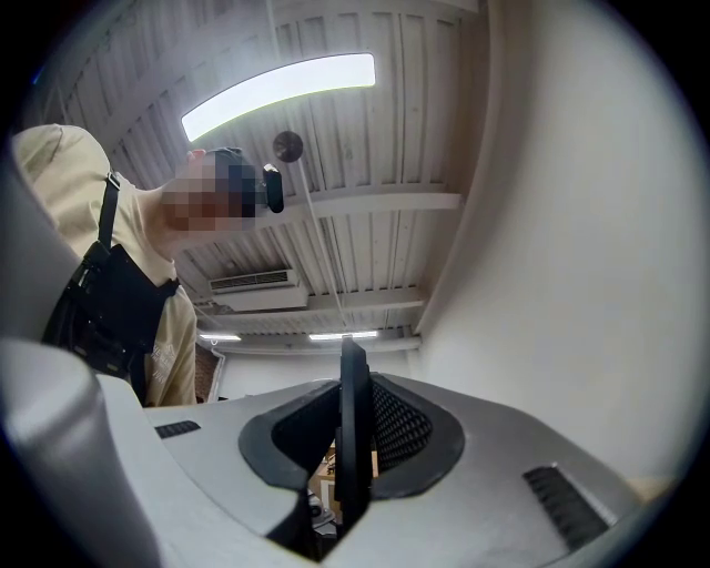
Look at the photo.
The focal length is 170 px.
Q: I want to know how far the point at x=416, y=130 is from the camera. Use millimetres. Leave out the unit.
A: 1086
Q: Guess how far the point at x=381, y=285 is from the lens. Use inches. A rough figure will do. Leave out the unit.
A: 105
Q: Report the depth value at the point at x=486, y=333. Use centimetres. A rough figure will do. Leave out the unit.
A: 129
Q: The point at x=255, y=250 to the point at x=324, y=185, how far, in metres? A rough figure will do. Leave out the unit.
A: 1.27
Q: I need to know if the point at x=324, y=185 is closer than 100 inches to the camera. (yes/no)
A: yes
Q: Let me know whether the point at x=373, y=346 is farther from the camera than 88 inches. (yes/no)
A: yes
